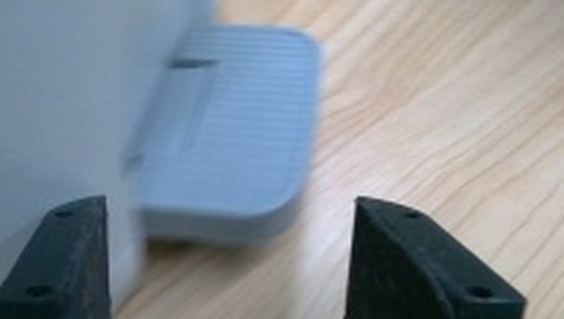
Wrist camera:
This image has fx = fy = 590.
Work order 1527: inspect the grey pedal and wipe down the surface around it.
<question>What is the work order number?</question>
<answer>1527</answer>
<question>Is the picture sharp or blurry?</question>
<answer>Rather blurry</answer>
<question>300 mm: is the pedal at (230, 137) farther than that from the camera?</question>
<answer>no</answer>
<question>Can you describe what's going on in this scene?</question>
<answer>A grey, pedal-like piece with rounded corners and a ridged top sticks out from a pale grey object on the left. Below it is a light surface with a wood-grain pattern. Two dark gripper fingers reach in from the bottom of the view.</answer>
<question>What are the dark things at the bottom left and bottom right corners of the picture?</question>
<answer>The gripper's fingers</answer>
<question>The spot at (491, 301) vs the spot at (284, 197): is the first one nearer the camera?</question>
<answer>yes</answer>
